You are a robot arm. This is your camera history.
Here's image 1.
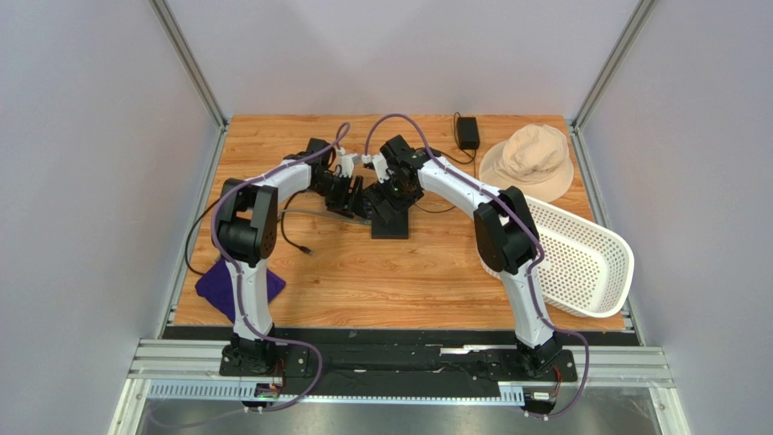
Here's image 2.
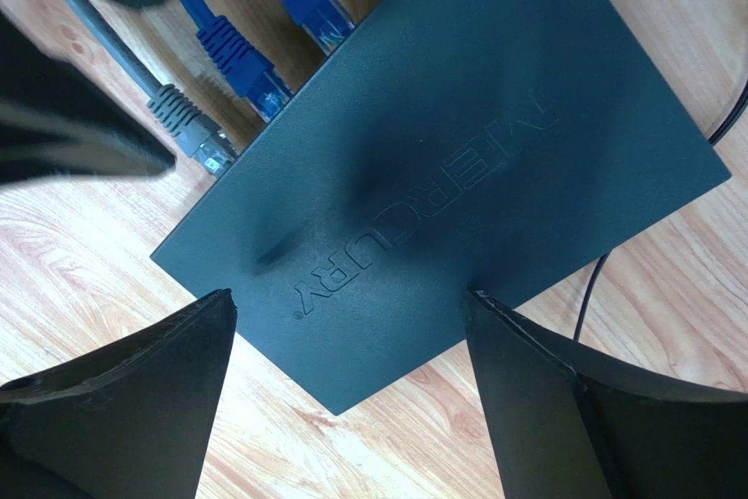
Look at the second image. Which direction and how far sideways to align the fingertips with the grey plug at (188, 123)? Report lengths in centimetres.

5.4 to the left

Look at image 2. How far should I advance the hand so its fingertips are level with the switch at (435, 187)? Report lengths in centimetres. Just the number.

1.8

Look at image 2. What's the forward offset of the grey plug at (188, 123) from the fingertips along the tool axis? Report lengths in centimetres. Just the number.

4.4

